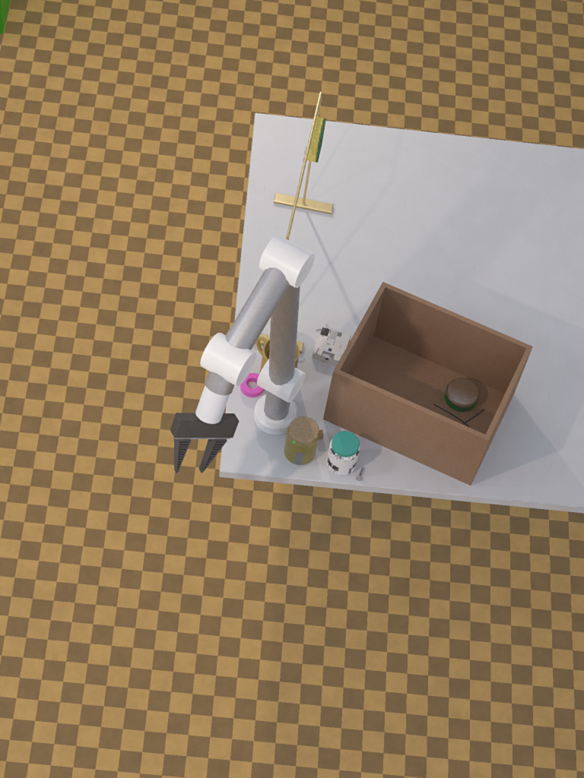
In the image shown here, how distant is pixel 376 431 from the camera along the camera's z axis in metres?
3.957

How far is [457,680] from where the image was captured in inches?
179.62

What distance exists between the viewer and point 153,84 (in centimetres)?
563.7

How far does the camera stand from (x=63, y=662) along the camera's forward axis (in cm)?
448.3

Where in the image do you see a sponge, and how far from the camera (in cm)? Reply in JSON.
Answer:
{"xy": [316, 140], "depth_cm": 395.4}

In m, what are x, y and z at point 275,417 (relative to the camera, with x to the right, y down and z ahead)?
(-0.040, 0.070, 3.954)

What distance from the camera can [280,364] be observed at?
372.7 centimetres

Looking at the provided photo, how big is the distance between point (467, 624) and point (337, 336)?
3.423 ft

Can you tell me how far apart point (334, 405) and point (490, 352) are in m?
0.411

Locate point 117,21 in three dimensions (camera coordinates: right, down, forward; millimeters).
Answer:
(-623, -1311, 5780)

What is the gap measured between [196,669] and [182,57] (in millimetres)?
2301

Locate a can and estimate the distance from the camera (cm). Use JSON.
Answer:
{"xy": [461, 394], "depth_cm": 405.4}

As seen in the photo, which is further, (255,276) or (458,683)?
(458,683)

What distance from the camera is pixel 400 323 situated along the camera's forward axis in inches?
160.33

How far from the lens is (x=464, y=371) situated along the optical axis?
4.111m

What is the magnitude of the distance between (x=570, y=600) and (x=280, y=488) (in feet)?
2.988

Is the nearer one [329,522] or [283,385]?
[283,385]

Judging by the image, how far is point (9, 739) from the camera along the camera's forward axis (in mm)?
4352

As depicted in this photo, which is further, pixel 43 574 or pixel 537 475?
pixel 43 574
